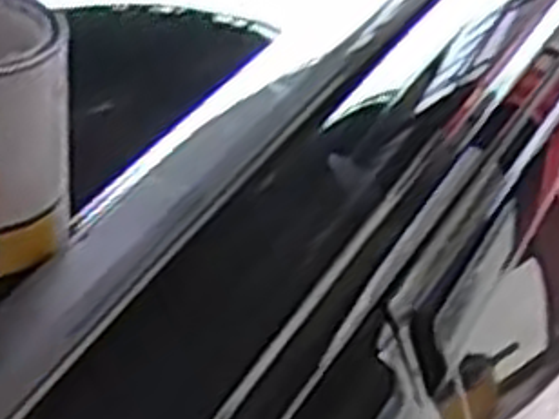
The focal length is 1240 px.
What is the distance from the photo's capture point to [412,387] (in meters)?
0.74

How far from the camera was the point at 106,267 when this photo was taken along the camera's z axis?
0.63 m

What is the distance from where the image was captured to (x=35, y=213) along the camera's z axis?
625 millimetres

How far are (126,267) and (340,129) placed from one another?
0.608ft

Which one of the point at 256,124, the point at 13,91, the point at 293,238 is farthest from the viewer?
the point at 293,238

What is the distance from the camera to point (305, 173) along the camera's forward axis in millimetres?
772

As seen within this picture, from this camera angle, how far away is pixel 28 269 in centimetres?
63.0

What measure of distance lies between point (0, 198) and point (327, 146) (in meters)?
0.23

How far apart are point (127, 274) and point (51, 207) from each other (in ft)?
0.17

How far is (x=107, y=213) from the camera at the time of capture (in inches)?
26.16

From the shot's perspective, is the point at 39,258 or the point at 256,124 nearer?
the point at 39,258

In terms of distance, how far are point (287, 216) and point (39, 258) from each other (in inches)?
7.51

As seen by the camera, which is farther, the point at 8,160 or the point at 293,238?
the point at 293,238

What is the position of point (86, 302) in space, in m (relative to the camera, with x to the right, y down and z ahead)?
(-0.094, 0.046, 0.618)

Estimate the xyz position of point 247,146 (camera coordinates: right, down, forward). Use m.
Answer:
(-0.017, -0.036, 0.703)

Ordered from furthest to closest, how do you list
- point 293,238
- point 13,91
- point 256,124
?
point 293,238 > point 256,124 > point 13,91

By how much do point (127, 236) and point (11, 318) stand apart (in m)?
0.07

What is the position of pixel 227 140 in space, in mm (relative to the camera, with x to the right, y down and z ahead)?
(-28, -38, 695)

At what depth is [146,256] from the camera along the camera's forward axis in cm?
64.6

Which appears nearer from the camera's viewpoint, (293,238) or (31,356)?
(31,356)

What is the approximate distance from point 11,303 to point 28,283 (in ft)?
0.05

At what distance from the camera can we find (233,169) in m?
0.70

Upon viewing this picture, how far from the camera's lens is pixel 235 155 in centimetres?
69.5
